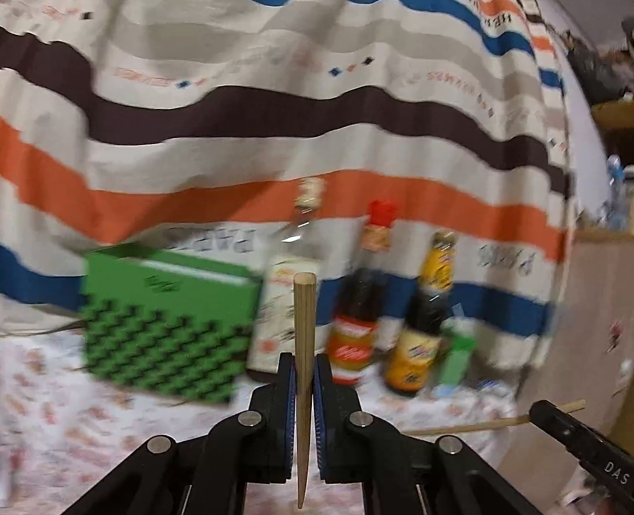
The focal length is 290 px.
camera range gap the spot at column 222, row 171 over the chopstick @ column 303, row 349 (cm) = 22.6
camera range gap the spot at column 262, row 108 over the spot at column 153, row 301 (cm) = 7.9
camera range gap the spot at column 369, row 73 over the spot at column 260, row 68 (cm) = 7.3
